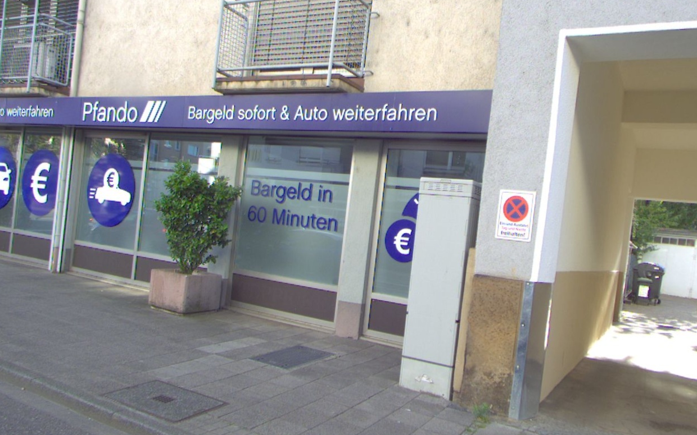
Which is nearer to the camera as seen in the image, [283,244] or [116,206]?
[283,244]

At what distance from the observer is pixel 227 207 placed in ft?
24.3

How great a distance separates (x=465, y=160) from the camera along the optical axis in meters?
8.16

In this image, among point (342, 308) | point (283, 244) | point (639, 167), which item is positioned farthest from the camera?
point (639, 167)

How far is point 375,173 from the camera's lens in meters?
6.88

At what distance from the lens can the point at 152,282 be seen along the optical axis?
29.0 ft

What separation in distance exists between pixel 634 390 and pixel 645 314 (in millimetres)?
11736

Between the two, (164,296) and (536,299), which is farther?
(164,296)

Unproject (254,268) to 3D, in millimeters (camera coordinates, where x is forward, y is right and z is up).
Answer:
(8095, -1366, -717)

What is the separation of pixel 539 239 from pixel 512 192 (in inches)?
17.5

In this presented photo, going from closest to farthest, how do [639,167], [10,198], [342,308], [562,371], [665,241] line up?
[562,371] < [342,308] < [10,198] < [639,167] < [665,241]

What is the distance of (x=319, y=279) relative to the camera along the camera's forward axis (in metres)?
7.30

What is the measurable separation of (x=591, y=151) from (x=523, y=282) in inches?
103

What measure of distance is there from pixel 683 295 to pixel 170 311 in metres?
25.9

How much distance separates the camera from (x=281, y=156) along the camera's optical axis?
937 centimetres

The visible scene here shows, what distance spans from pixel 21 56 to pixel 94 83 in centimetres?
151

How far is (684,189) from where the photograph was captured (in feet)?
42.0

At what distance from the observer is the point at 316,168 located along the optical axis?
10.3m

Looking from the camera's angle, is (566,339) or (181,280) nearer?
(566,339)

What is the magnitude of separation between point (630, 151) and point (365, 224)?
289 inches

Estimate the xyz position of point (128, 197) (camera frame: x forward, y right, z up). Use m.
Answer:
(9.29, -3.60, 0.30)

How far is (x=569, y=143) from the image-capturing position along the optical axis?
183 inches

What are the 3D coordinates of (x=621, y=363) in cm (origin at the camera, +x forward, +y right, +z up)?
(764, 388, -200)
